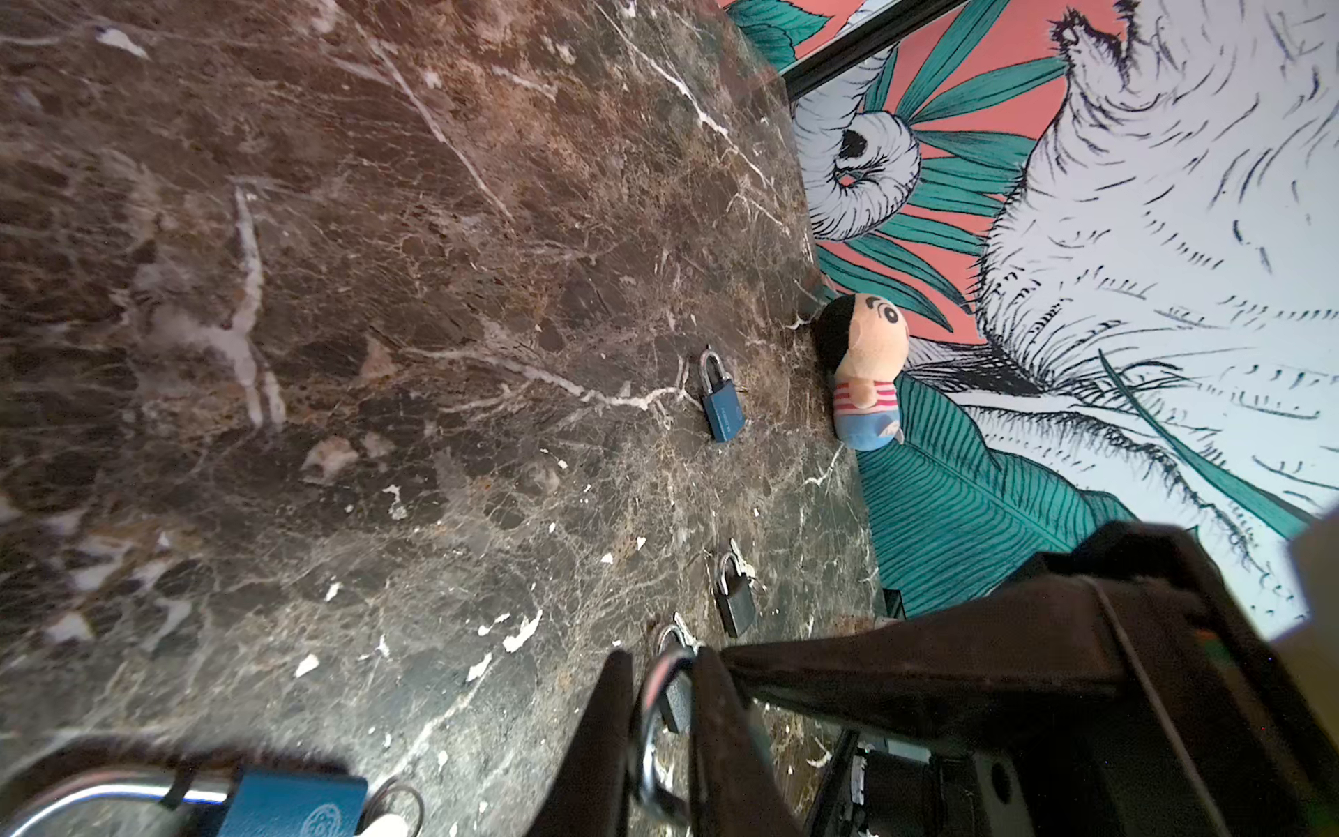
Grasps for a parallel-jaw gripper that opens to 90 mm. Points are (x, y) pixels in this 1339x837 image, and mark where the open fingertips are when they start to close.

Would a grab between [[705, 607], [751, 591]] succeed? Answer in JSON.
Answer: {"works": true}

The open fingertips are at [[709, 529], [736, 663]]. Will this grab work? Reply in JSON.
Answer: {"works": true}

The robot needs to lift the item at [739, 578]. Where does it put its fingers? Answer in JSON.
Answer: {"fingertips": [[702, 617], [754, 585]]}

